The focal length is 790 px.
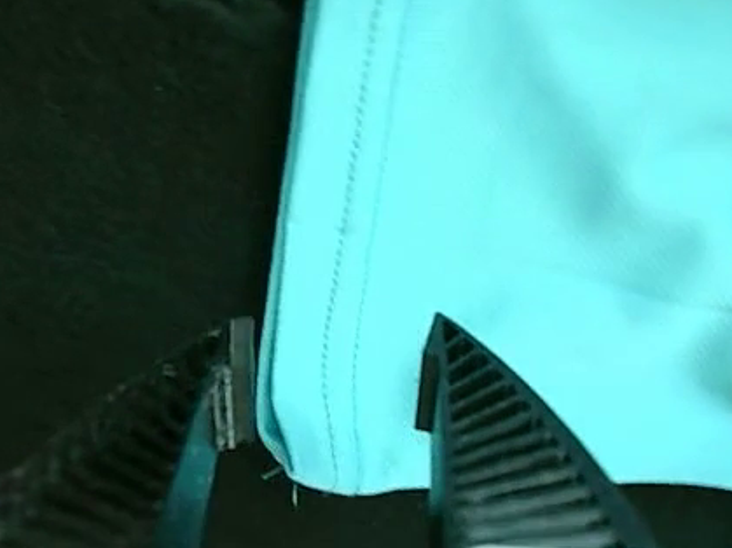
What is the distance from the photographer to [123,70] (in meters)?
0.160

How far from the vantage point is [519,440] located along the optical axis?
0.095 m

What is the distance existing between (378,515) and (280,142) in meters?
0.097

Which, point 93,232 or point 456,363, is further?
point 93,232

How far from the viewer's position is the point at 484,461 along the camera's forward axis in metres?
0.093

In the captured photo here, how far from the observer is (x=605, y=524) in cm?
8.6

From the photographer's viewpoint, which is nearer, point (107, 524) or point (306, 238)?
point (107, 524)

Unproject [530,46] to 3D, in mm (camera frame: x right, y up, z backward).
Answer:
(31, 43, -149)

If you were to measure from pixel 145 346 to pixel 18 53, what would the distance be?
0.225 ft

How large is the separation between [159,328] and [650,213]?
0.353 ft

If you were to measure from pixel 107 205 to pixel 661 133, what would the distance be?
115mm

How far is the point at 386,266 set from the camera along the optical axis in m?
0.157

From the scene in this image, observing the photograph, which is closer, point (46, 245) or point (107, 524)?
point (107, 524)

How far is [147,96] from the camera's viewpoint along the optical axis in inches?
6.39

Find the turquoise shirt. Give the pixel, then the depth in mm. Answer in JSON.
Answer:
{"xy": [596, 124], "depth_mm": 158}

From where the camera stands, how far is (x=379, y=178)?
15.0cm

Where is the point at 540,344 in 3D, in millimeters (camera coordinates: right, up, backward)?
(37, -15, -172)

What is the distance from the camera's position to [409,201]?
15.5cm
